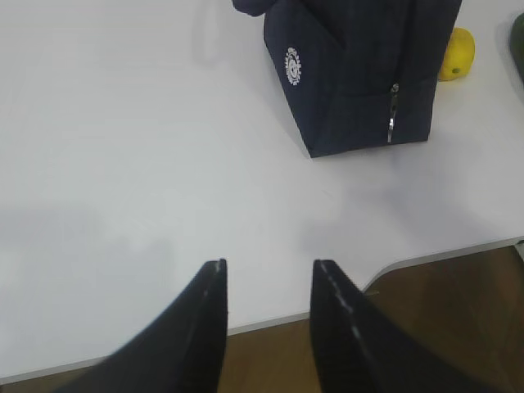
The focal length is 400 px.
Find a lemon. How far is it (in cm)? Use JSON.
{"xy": [458, 55], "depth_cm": 45.2}
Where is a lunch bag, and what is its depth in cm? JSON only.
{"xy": [360, 74], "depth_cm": 32.6}
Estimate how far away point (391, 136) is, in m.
0.40
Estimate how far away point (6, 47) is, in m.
0.53
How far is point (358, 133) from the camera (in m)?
0.38
